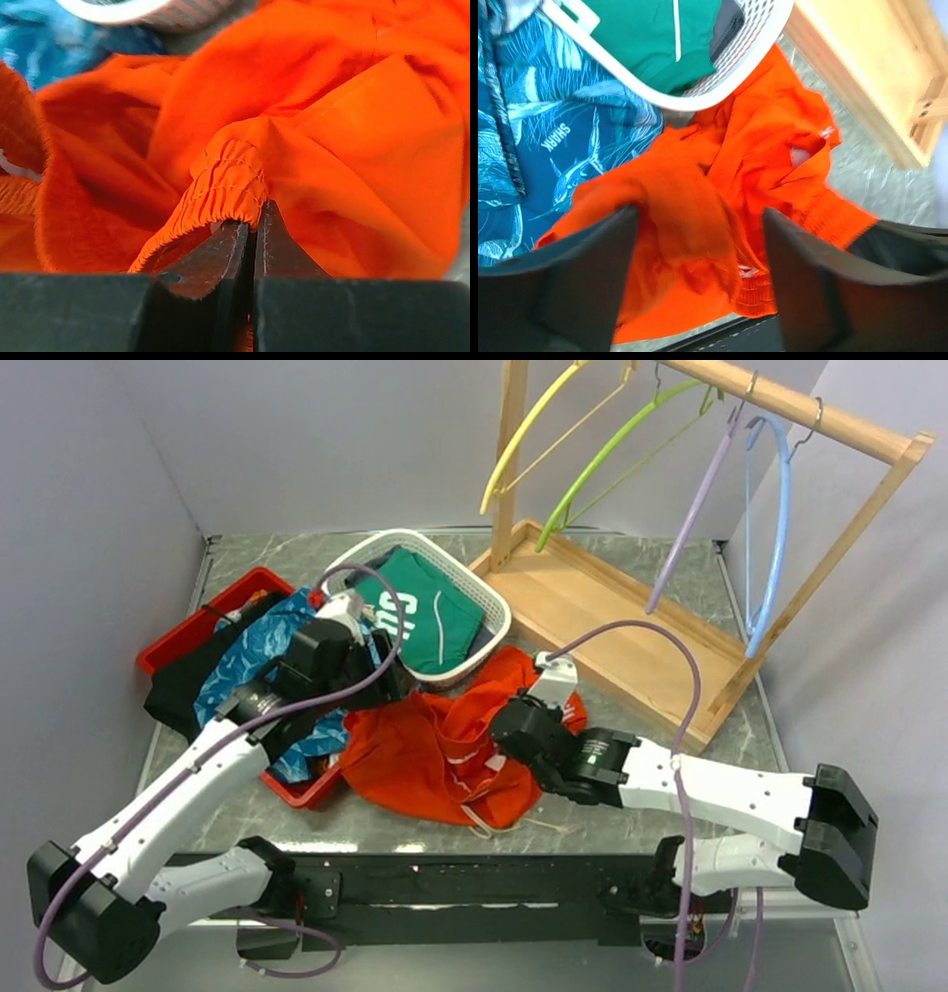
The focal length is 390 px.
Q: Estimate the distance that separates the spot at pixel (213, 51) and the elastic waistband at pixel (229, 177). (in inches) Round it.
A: 5
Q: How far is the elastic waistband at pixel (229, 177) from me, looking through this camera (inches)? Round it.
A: 5
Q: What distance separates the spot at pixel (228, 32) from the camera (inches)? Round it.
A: 9
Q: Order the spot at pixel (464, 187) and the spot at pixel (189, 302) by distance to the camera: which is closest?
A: spot at pixel (189, 302)
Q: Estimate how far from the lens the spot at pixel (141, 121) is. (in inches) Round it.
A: 10
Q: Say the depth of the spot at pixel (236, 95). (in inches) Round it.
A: 9
